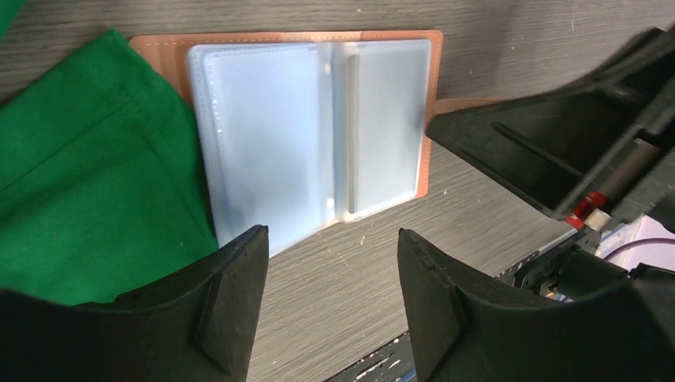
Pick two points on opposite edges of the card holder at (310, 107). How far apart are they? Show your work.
True size ≈ 9.6 cm
Edges: (308, 43), (313, 232)
Apparent size = √((313 - 308)² + (232 - 43)²) = 189 px
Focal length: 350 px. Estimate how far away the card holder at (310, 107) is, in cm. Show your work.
Distance = focal length · true size / apparent size = 350 · 9.6 / 189 = 17.8 cm
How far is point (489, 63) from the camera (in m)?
0.236
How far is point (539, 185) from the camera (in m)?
0.174
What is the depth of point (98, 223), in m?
0.124
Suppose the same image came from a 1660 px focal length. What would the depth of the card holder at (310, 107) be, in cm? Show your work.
Distance = focal length · true size / apparent size = 1660 · 9.6 / 189 = 84.3 cm
